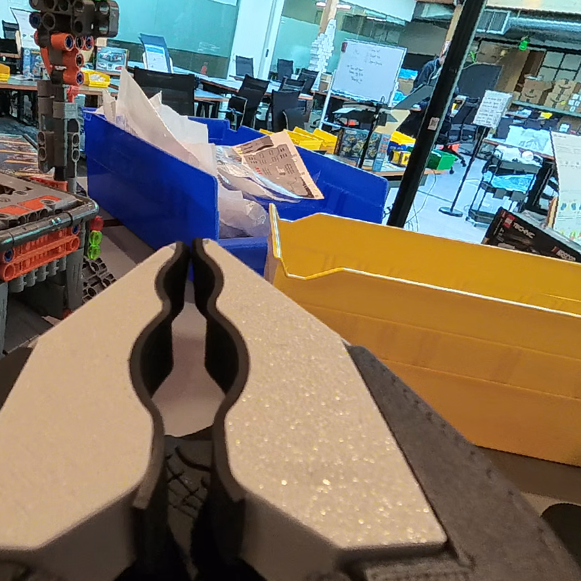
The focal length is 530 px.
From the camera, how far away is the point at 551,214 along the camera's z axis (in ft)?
6.575

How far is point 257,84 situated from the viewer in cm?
496.4

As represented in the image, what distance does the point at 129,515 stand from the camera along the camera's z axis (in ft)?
0.214

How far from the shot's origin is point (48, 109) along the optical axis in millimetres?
253

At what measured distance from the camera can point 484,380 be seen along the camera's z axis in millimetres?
327

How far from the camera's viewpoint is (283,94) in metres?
3.854

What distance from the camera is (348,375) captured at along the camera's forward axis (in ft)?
0.301

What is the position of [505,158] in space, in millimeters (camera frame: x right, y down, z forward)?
(1898, -1224, 5411)

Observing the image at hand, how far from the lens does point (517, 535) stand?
0.231 ft

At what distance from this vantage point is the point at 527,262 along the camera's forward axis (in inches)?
15.98
